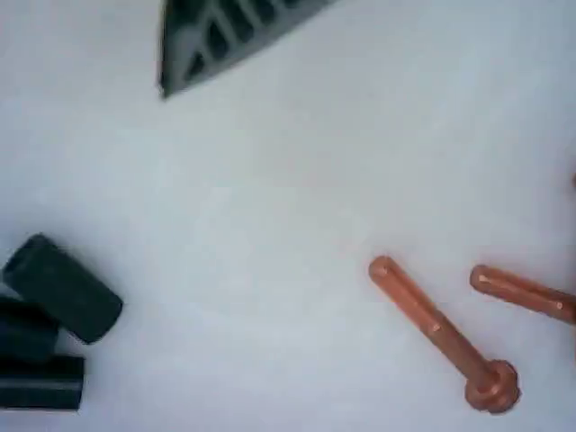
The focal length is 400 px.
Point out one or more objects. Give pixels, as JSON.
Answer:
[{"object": "bolt", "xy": [441, 334]}, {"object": "sleeves", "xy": [58, 288]}]

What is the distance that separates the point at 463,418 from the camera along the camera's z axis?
0.199 meters
